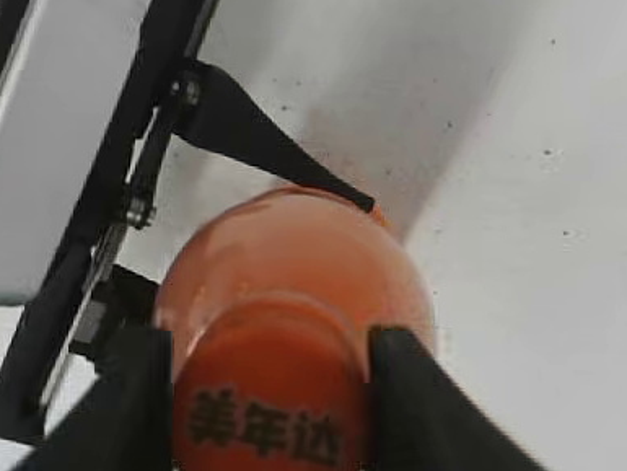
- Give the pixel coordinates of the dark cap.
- I can't spot any dark cap.
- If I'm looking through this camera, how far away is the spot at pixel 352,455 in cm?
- 11.4 cm.
